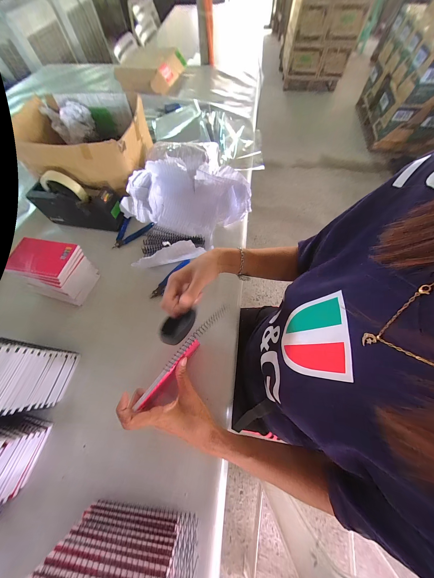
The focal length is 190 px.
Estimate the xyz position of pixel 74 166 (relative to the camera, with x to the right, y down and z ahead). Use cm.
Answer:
(-32.8, -28.2, 42.7)

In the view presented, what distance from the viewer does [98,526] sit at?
0.240m

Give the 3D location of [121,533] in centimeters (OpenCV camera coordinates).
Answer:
(-12.1, 31.0, 23.5)

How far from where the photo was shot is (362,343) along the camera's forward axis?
6.93 inches

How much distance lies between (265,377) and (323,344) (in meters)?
0.146

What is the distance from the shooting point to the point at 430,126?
131.8 centimetres

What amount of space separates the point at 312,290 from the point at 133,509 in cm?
40.9

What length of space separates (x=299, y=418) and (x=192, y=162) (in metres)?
0.566

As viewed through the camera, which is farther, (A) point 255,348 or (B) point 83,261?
(A) point 255,348

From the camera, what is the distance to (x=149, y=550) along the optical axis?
22.1 centimetres

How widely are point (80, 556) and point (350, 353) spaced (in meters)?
0.366

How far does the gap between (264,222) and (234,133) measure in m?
0.872

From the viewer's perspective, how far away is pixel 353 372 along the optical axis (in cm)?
18.0

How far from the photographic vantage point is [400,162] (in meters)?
1.512

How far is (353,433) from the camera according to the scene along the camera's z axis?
0.172 meters

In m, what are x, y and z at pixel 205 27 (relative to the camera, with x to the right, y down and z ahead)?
(-0.051, -1.196, 0.848)

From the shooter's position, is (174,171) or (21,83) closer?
(174,171)

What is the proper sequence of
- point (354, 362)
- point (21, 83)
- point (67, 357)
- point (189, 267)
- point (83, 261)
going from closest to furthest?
1. point (354, 362)
2. point (189, 267)
3. point (67, 357)
4. point (83, 261)
5. point (21, 83)

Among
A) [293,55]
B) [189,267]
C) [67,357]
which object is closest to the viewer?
[189,267]

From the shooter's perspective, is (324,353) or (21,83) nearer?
(324,353)

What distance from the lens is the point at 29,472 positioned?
29.5cm

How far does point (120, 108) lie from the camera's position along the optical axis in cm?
52.0

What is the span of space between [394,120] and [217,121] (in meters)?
1.642
